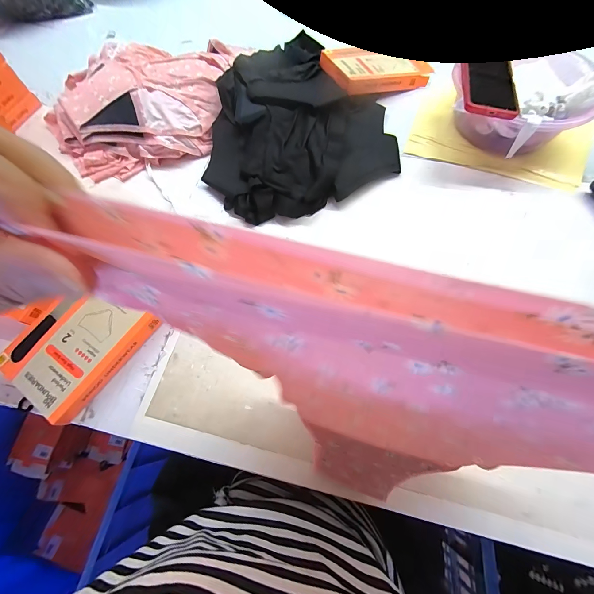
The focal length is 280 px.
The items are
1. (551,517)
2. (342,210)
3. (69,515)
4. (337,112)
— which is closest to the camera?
(551,517)

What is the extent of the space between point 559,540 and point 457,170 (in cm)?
52.6

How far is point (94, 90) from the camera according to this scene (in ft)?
1.720

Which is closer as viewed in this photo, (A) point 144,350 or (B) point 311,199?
(A) point 144,350

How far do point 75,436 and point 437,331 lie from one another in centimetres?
119.5

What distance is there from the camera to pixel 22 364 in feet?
1.180

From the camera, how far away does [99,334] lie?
36.5 centimetres

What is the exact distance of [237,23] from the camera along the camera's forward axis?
2.462 feet

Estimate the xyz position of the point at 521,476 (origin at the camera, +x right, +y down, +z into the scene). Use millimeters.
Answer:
(256, 205, 324)

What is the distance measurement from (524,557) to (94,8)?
1.822m

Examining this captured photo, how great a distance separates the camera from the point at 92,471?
0.948 metres

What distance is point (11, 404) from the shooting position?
37.1 cm

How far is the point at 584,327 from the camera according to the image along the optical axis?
0.072m

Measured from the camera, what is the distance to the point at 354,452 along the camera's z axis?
0.250 m

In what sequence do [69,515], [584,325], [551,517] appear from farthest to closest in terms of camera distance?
1. [69,515]
2. [551,517]
3. [584,325]

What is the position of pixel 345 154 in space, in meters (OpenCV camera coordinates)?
(0.084, -0.245, 0.489)

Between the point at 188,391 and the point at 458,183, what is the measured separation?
53.8 centimetres

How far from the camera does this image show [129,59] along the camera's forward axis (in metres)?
0.556

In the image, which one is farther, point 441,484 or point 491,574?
point 491,574

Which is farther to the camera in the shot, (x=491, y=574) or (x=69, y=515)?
(x=69, y=515)

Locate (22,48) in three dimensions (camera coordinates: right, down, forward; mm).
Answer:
(-736, -667, 761)

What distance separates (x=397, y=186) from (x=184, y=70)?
443mm

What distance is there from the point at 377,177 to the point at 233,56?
1.230 ft
